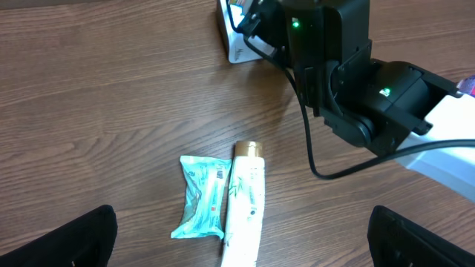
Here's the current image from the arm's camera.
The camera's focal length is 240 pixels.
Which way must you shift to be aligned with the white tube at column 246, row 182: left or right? Right, no doubt.
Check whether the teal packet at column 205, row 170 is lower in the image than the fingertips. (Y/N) N.
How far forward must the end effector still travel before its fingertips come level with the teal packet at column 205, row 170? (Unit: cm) 25 centimeters from the fingertips.
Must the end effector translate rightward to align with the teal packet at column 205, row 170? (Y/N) N
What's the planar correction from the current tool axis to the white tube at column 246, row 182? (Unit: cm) To center the white tube at column 246, row 182 on the tool axis, the gripper moves 1 centimeter to the right and 16 centimeters down.
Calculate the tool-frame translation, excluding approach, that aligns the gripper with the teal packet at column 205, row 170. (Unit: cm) Move 5 centimeters to the left and 15 centimeters down.
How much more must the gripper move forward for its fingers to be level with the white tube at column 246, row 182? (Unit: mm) Around 229 millimeters to go.
